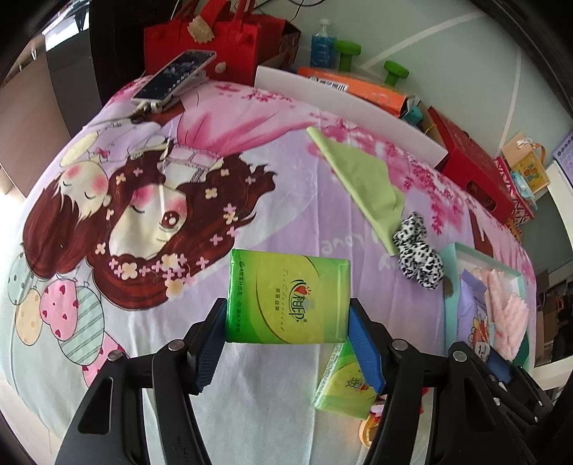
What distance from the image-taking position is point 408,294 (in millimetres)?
206

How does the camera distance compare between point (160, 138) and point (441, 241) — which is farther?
point (441, 241)

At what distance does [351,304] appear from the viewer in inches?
4.24

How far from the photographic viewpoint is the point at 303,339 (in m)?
0.099

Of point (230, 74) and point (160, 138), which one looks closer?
point (160, 138)

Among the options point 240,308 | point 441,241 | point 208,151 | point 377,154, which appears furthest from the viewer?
point 377,154

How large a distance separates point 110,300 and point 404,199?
0.358 metres

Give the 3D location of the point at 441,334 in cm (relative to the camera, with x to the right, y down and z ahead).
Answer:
(18.2, 10.3, 19.4)

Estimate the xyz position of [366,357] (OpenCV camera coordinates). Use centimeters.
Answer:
(3.3, 4.5, 7.6)

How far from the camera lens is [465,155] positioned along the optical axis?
354mm

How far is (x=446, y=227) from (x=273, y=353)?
306mm

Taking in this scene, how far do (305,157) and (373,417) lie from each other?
28.8 cm

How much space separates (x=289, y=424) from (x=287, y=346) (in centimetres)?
6.8

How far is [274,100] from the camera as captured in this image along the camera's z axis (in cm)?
30.5

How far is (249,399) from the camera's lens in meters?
0.136

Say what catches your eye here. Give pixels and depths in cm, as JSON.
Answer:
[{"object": "cartoon-print bedsheet", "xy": [178, 200], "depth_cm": 19.2}, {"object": "phone", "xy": [175, 75], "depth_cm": 24.4}, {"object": "green tissue pack", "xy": [288, 297], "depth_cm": 10.3}]

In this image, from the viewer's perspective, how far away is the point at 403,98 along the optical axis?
28.8cm

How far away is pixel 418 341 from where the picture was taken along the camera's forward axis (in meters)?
0.185
